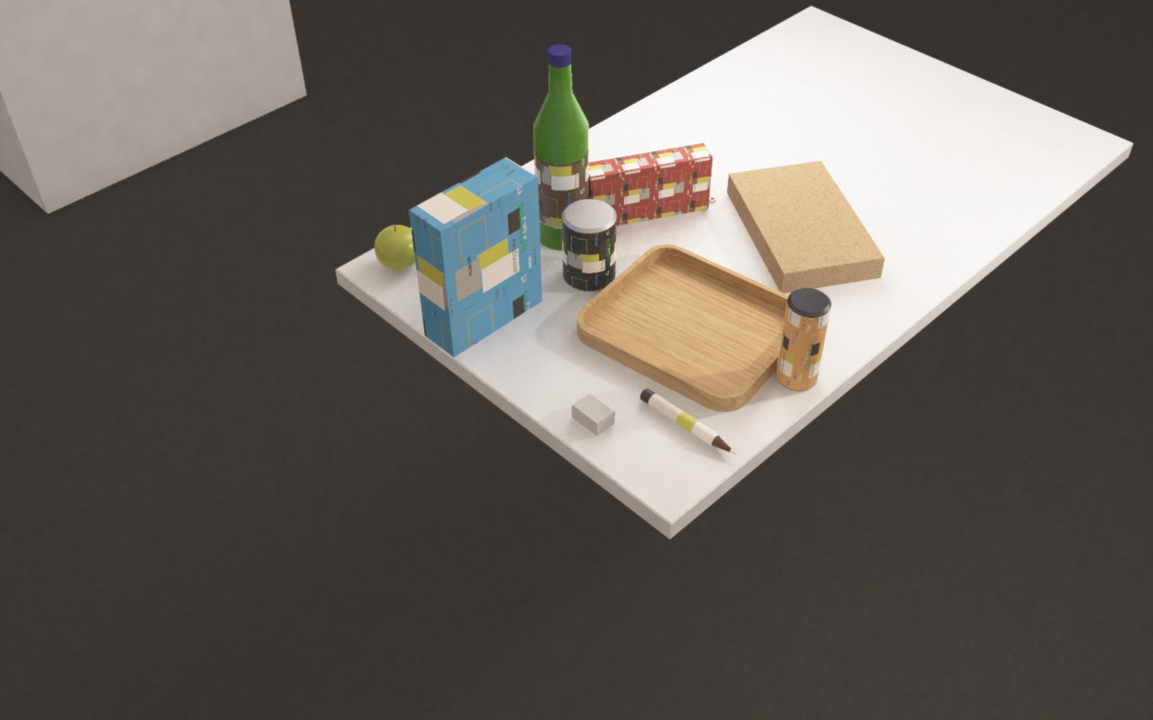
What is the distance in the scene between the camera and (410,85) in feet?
10.79

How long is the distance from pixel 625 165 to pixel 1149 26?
248.1 cm

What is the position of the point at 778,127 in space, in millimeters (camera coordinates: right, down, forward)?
(330, -380, 1966)

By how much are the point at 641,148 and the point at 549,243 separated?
29.0 centimetres

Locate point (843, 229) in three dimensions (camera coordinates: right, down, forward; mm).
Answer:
(379, -185, 1711)

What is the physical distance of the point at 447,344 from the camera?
1573 mm

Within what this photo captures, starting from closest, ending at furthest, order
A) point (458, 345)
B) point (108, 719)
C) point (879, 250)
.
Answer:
point (458, 345), point (879, 250), point (108, 719)

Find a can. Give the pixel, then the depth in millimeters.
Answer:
(589,245), 1611 millimeters

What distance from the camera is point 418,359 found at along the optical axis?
8.248ft

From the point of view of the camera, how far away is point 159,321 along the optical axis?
2604 mm

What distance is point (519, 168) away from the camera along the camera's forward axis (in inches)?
60.06

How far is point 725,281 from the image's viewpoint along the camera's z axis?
65.94 inches

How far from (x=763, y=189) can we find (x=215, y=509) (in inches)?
46.10

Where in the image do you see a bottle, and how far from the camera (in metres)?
(559, 148), 1.618 metres

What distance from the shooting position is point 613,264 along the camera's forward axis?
166.3cm

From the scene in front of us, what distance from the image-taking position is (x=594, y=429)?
1.47m

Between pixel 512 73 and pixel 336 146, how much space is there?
56.2 centimetres

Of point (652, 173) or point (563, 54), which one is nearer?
point (563, 54)
